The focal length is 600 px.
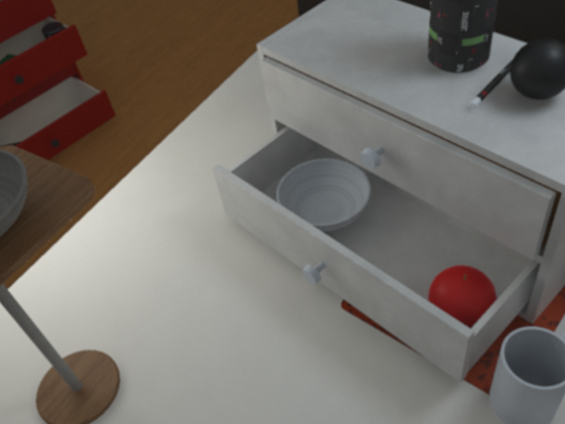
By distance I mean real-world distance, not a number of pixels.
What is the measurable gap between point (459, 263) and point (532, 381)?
0.18m

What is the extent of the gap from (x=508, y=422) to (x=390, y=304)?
18.5cm

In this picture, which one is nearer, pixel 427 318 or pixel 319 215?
pixel 427 318

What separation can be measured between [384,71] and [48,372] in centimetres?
59.3

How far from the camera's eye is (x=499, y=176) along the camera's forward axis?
64.0 centimetres

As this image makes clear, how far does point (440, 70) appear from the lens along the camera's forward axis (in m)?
0.75

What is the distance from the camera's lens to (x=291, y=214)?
0.80 metres

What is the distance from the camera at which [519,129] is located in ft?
2.17

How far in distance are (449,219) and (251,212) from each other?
0.29m

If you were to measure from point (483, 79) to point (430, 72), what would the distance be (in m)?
0.06

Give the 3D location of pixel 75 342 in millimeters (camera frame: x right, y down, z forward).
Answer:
(-290, 182, 840)

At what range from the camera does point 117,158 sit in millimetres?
2120

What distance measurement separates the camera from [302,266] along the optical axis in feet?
2.79

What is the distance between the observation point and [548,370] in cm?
68.6

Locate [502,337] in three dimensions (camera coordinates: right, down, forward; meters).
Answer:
(0.278, 0.158, 0.759)

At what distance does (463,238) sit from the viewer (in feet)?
2.81

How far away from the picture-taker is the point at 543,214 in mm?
626

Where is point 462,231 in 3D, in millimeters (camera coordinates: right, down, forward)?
(259, 29, 865)

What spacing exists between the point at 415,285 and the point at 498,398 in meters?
0.19
